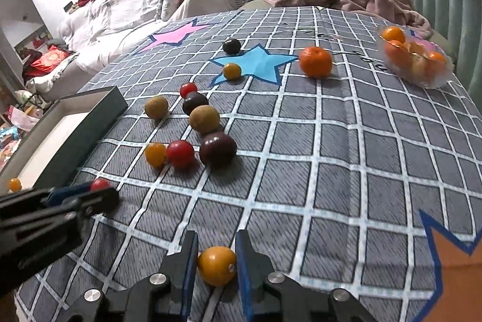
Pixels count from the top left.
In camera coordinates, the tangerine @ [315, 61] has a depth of 18.7cm.
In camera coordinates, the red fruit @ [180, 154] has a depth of 16.5cm.
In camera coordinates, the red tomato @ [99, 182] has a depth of 17.1cm.
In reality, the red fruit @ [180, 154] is 2.1cm wide.
